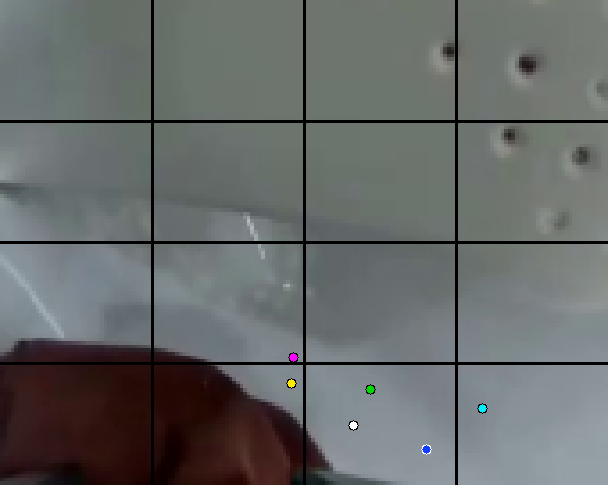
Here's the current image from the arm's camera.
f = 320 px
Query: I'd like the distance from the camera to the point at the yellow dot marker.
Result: Close to 17 cm.
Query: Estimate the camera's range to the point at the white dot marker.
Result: Estimated at 16 cm.
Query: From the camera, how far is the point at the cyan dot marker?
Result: About 14 cm.
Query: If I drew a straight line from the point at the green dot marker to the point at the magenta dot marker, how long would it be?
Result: About 5 cm apart.
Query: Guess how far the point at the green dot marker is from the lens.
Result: I'd estimate 17 cm.
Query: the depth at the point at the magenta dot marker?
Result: 19 cm from the camera.
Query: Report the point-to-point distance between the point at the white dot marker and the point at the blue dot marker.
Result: I'd say 4 cm.
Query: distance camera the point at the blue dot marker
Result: Depth: 15 cm.
